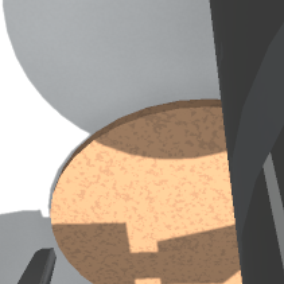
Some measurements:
Pixel 203,135 or the coaster at 154,210, farther from camera? Reply in plain English.
Between the coaster at 154,210 and pixel 203,135, the one that lies farther from the camera is the coaster at 154,210.
Pixel 105,34 or pixel 6,217, farther from camera? Reply in plain English.
Between pixel 6,217 and pixel 105,34, the one that lies farther from the camera is pixel 6,217.
Pixel 26,225 or pixel 2,3, farther from camera? Reply in plain English.
Between pixel 2,3 and pixel 26,225, the one that lies farther from the camera is pixel 26,225.
Please estimate how far pixel 26,225 lies from the coaster at 154,210. Reply in plain English.
Straight-line distance, pixel 26,225 to the coaster at 154,210: 48 millimetres.
Could you estimate how far pixel 158,4 is from the camera? Reply in plain English.
Pixel 158,4 appears at a camera distance of 113 millimetres.
